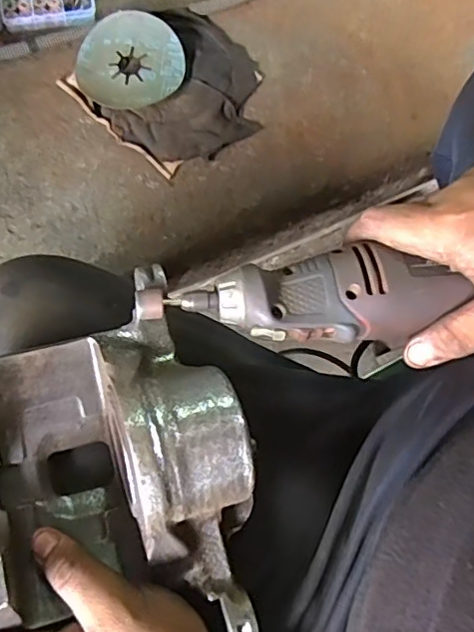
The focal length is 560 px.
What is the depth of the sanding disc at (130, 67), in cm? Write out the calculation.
Edge pixels: (73, 68), (186, 68)
Real size ~ 11.6 cm
Size in the image = 186 - 73 = 113 px
Distance from the camera = focal length * real size / size in the image = 560 * 11.6 / 113 = 57.5 cm
